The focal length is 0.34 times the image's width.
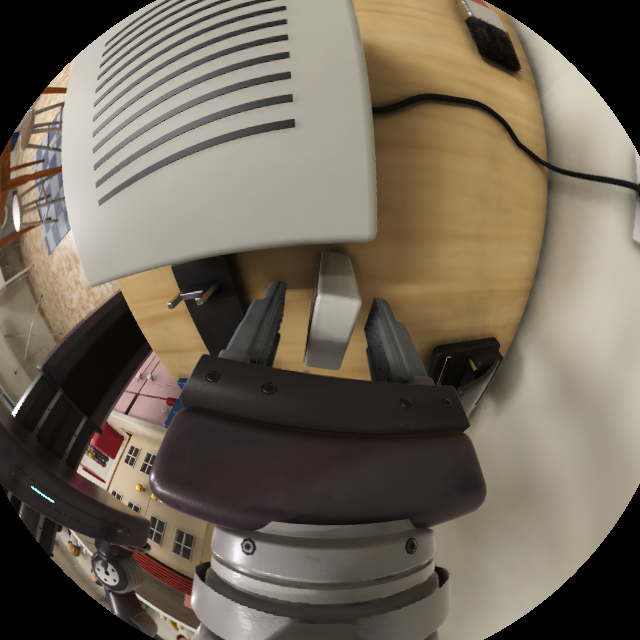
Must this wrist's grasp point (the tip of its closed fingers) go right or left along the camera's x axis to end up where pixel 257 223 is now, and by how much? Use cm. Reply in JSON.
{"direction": "left", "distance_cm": 2.7}

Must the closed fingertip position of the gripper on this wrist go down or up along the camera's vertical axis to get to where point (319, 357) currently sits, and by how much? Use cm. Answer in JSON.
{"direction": "down", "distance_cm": 3.3}

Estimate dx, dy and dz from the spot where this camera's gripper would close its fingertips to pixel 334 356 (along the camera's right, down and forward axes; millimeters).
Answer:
(4, 32, -20)

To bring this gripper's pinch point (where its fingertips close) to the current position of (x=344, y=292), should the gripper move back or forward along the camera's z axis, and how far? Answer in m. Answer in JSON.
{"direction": "back", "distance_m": 0.037}

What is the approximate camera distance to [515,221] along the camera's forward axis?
143mm

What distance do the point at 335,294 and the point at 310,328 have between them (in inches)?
0.99

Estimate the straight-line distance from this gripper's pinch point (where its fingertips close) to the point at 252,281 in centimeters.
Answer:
8.8

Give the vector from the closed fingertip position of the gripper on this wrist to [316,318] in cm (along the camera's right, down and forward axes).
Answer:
(-0.7, 0.9, -3.5)

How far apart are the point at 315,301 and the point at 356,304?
2.2 centimetres

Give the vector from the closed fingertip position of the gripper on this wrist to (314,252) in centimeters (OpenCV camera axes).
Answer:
(-1.0, -4.9, 2.8)

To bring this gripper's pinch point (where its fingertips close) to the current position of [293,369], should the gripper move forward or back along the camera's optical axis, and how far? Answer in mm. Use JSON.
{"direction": "forward", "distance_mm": 111}

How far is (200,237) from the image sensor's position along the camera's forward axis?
69 mm

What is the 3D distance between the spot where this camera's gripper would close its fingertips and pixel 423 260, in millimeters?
104

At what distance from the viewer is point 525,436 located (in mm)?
177

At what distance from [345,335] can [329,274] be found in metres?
0.040

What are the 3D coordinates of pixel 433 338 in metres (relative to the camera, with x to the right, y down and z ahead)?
(0.133, 0.022, 0.230)

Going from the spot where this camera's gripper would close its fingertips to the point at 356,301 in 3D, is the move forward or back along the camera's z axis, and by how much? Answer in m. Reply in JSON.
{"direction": "back", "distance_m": 0.041}

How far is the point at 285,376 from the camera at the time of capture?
0.065 meters

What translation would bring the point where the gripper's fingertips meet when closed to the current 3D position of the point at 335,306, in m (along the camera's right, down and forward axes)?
(0.003, 0.003, -0.040)

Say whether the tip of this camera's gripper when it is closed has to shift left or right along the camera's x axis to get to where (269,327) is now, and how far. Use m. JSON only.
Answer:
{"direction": "left", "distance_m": 0.029}
